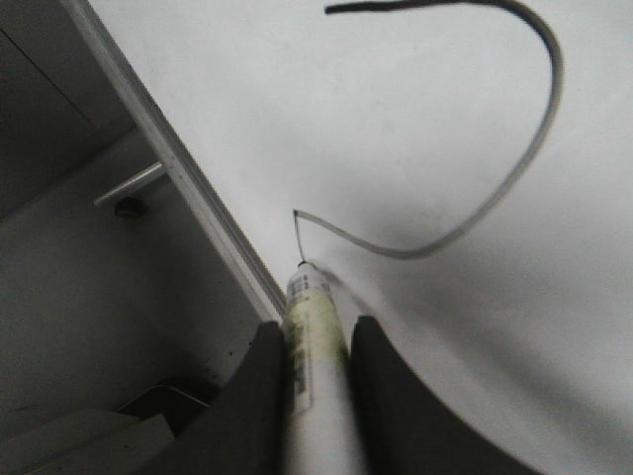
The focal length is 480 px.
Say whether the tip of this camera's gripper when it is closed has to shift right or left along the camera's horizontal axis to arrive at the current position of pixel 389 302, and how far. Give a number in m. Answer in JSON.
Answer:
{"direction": "right", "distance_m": 0.023}

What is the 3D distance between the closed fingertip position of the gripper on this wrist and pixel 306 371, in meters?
0.028

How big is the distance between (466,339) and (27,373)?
1.287 meters

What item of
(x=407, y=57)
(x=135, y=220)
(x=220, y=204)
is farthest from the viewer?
(x=135, y=220)

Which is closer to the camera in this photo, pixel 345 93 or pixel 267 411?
pixel 267 411

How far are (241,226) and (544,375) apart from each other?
13.3 cm

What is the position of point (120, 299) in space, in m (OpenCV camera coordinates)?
(-0.496, 0.178, 1.206)

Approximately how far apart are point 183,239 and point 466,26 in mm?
1174

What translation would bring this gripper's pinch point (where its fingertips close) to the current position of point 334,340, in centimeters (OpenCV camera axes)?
(0.2, -0.8, -1.7)

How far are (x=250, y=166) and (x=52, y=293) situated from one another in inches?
48.42

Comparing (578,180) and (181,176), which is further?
(181,176)

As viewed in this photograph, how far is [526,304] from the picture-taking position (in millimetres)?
129

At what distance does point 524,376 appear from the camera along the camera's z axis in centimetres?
13.5

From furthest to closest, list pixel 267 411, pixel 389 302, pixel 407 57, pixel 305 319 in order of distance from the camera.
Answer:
pixel 389 302
pixel 407 57
pixel 305 319
pixel 267 411

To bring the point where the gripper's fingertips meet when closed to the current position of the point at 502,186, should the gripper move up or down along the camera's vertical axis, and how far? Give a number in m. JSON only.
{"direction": "up", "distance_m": 0.042}

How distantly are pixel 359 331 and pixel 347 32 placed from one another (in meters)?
0.092

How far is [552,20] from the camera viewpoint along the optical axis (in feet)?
0.354

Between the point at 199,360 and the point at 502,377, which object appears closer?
the point at 502,377

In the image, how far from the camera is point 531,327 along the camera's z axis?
0.425 ft

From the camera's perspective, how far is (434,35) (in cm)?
12.8

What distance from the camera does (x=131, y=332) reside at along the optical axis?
1.175 meters

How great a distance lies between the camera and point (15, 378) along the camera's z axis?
1149mm

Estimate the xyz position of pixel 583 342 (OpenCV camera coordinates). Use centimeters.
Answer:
(6.5, 2.9, 12.1)

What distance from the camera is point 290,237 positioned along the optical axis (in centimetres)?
19.3

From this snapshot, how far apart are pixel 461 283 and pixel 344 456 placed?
80 millimetres

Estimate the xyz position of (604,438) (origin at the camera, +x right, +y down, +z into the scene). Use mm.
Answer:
(72, 53, 123)

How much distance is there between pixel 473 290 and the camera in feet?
0.458
